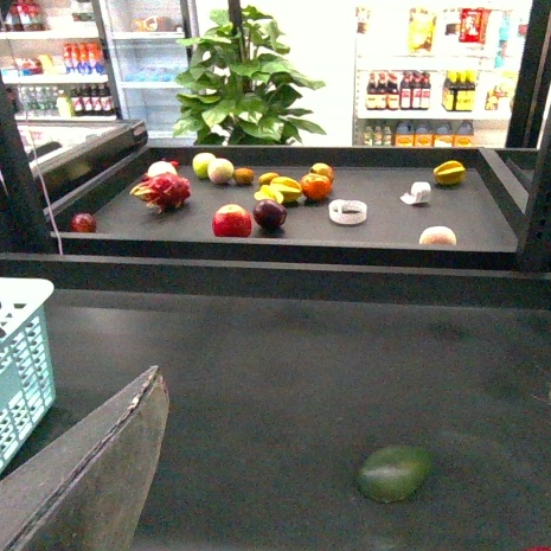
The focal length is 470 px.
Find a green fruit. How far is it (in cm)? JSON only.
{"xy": [395, 471], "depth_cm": 53.4}
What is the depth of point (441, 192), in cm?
134.9
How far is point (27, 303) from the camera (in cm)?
55.5
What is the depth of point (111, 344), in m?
0.811
